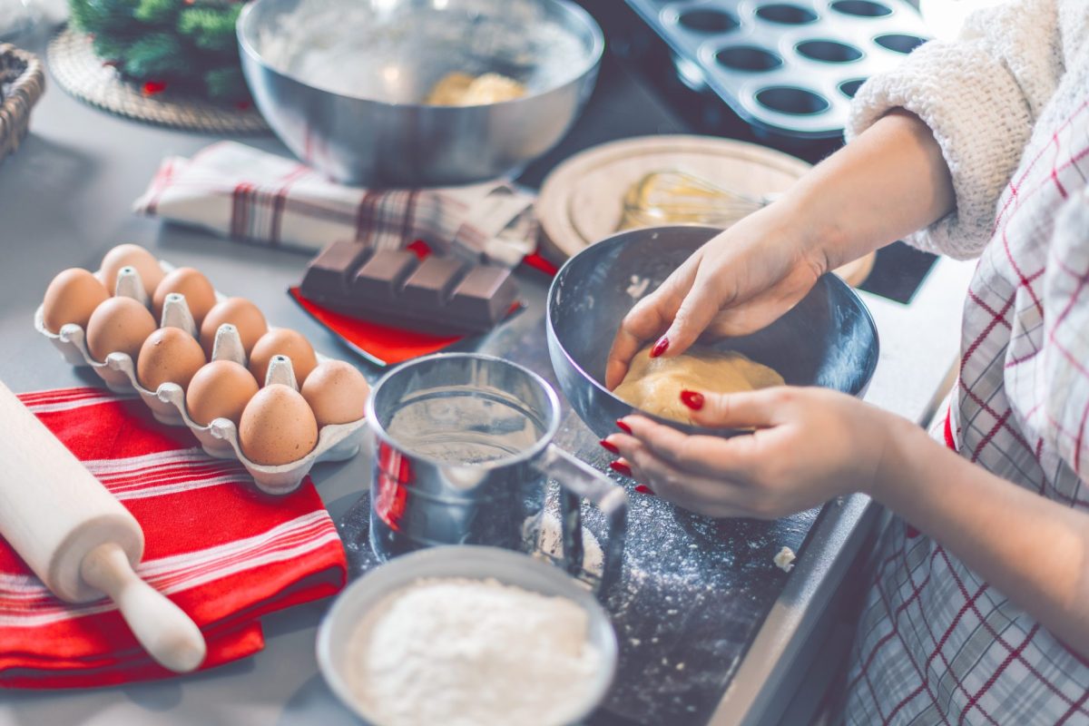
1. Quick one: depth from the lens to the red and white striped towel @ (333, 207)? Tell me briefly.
1.227 m from the camera.
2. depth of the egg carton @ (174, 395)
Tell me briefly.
It's about 0.957 m away.
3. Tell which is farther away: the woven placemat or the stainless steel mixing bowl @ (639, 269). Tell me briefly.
The woven placemat, by depth.
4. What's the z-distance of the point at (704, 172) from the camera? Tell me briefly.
I'd estimate 1.345 m.
